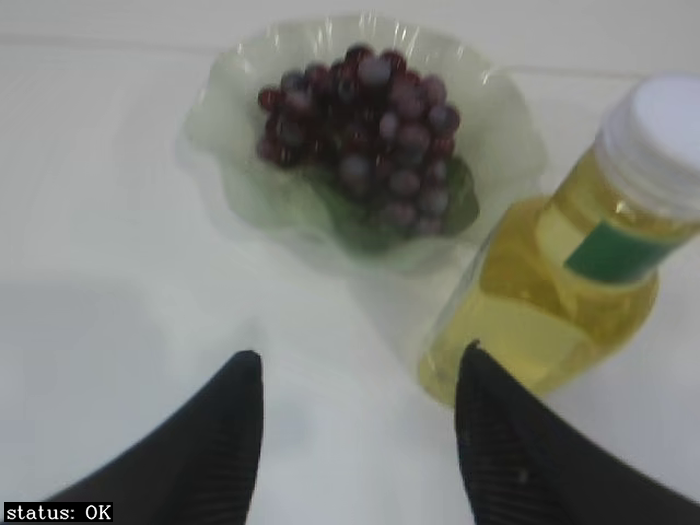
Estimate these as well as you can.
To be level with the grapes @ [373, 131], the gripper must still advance 9 inches.
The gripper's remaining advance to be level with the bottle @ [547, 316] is 3 inches.
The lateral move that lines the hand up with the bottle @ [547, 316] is 3 inches right.
